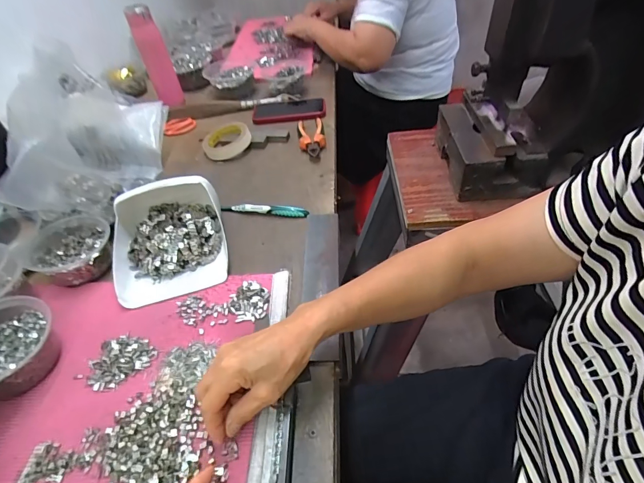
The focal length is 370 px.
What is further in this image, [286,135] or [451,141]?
[286,135]

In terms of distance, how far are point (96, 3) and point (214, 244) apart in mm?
887

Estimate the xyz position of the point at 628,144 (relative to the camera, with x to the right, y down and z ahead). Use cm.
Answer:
(22.6, -7.1, 27.0)

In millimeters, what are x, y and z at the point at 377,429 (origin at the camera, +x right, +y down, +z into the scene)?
(73, 248, 483)

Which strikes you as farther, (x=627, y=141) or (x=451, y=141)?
(x=451, y=141)

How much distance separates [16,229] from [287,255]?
0.50m

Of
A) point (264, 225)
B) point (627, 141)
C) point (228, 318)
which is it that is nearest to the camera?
point (627, 141)

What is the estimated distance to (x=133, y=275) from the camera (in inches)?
20.24

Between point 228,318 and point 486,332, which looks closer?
point 228,318

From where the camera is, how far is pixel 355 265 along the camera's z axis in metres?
1.13

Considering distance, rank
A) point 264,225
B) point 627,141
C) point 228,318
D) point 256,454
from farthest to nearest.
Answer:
point 264,225 > point 228,318 > point 256,454 > point 627,141

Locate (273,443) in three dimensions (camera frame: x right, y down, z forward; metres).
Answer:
(-0.045, 0.185, 0.336)

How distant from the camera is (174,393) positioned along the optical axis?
1.288ft

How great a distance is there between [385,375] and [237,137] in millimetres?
668

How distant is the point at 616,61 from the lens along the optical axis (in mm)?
511

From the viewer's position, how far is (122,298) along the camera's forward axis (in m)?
0.48

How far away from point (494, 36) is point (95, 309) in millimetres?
689

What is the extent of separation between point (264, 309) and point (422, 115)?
1.08m

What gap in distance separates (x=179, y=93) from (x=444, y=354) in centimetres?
108.1

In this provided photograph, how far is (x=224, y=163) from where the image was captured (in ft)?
2.40

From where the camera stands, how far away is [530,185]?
61.2 centimetres

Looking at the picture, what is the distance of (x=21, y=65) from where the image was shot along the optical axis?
0.78 metres

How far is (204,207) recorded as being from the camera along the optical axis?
1.970ft
